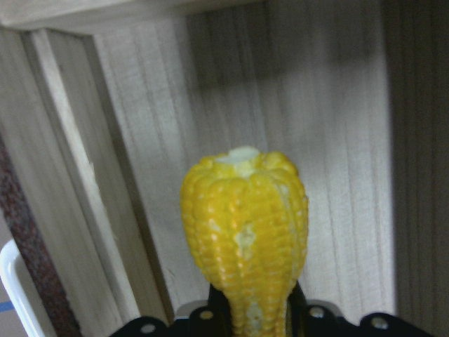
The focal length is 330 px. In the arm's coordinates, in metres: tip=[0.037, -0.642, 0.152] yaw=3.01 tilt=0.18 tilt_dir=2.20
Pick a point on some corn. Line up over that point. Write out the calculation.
Corn: pixel (243, 199)
Spot straight below the gripper: (251, 286)
Error right in the picture ≈ -0.009 m
Error up in the picture ≈ 0.056 m
Picture right, in the arm's axes = (cos(yaw), sin(yaw)) = (cos(3.01), sin(3.01)) = (-0.991, 0.131)
Picture up, in the arm's axes = (-sin(yaw), cos(yaw)) = (-0.131, -0.991)
Move = error right · picture right + error up · picture up = -0.009 · (-0.991, 0.131) + 0.056 · (-0.131, -0.991) = (0.002, -0.057) m
Goal = tip + move = (0.037, -0.642) + (0.002, -0.057) = (0.039, -0.699) m
Length of the move = √(0.002² + (-0.057)²) = 0.057 m
Lined up to begin with (within 0.02 m)? 0.057 ≥ 0.02, so no
